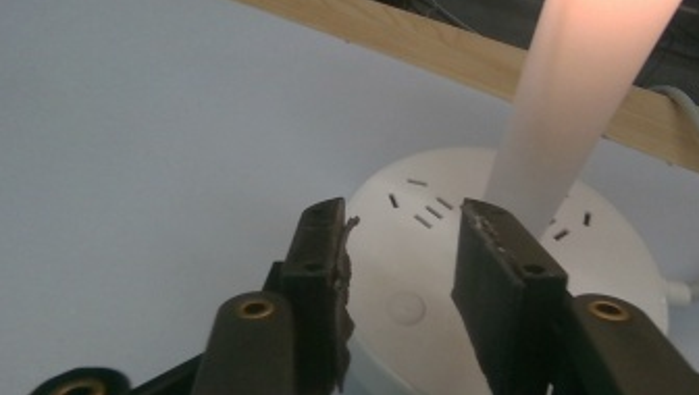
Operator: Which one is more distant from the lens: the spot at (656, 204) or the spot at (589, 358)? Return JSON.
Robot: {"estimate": "spot at (656, 204)"}
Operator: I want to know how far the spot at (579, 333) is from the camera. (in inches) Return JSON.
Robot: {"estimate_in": 2.6}
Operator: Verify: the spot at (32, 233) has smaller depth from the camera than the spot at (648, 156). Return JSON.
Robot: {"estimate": true}
